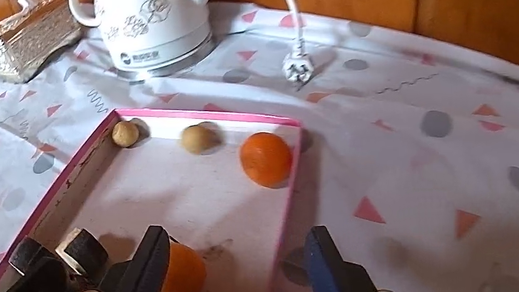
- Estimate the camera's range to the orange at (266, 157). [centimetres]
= 24
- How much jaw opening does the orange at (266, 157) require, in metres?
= 0.04
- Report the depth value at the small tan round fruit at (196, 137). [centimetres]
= 29
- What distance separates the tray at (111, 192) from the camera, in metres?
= 0.28
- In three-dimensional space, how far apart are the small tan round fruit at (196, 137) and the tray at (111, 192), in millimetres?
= 88
